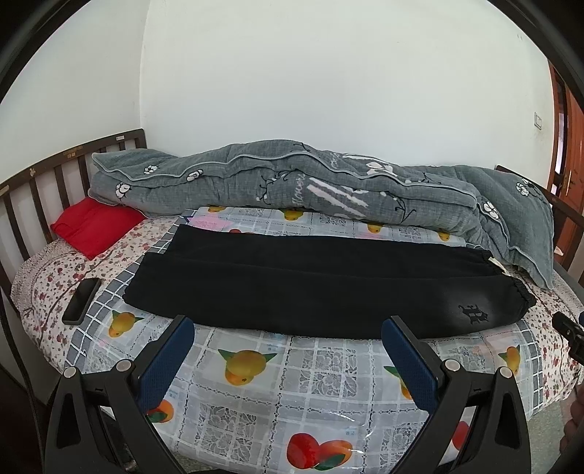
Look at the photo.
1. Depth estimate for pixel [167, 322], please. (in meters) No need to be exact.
about 0.33 m
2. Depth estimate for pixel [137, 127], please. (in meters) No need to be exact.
about 0.86 m
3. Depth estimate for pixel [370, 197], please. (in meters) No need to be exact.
about 0.59 m
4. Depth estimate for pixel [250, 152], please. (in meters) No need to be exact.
about 0.68 m
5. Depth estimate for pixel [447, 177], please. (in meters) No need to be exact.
about 0.63 m
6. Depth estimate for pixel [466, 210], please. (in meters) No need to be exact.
about 0.53 m
